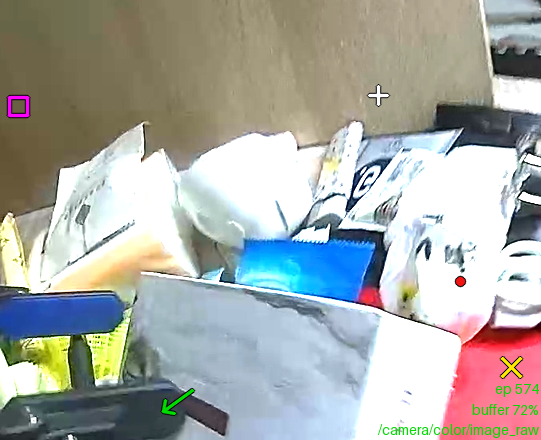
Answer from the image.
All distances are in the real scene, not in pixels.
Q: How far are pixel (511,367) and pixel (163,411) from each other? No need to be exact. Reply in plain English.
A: 11cm or so.
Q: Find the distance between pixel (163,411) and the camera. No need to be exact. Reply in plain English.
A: Around 14cm.
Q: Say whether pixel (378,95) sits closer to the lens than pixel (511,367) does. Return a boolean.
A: False
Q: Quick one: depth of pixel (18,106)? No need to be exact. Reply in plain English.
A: 37cm, roughly.
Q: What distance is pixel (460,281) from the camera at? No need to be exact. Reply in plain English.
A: It's 13cm away.
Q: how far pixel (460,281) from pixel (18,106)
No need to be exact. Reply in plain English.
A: Around 38cm, point to point.
